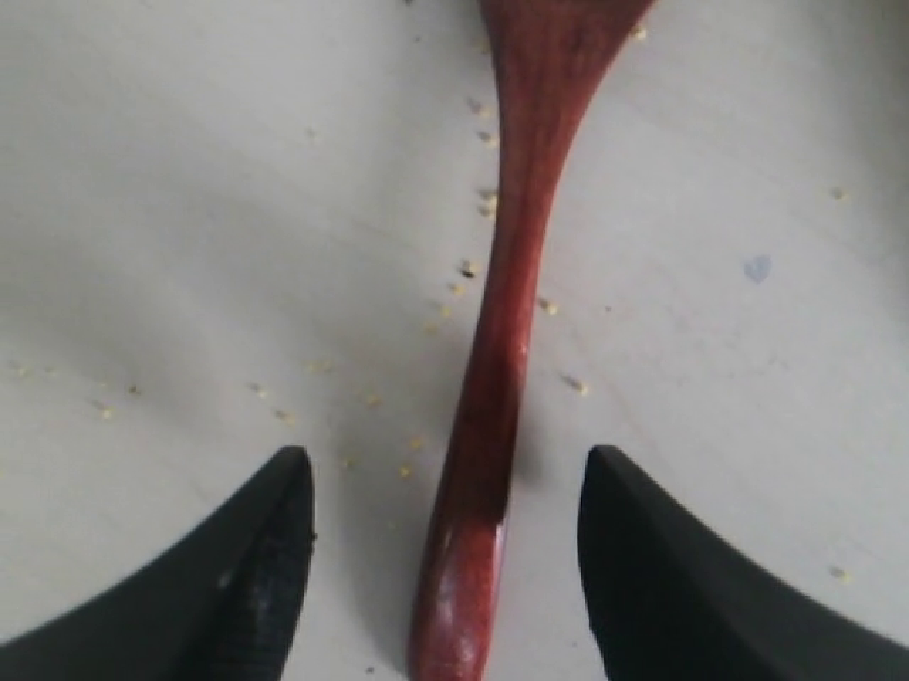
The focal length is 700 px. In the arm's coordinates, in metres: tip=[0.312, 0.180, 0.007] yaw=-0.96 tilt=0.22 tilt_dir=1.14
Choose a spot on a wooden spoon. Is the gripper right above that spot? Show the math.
Wooden spoon: at (554, 46)
Where the gripper would land: (453, 473)
Gap right in the image ≈ 0.015 m
Gap up in the image ≈ 0.077 m
Image right, in the arm's axes = (cos(yaw), sin(yaw)) = (cos(-0.96), sin(-0.96)) = (0.574, -0.819)
Image up, in the arm's axes = (-sin(yaw), cos(yaw)) = (0.819, 0.574)
Move = gap right × image right + gap up × image up = 0.015 × (0.574, -0.819) + 0.077 × (0.819, 0.574) = (0.072, 0.032) m
New position = tip + move = (0.312, 0.180) + (0.072, 0.032) = (0.384, 0.212) m
Distance to move = √(0.072² + 0.032²) = 0.079 m
Lined up (within 0.02 m)? 0.079 ≥ 0.02, so no
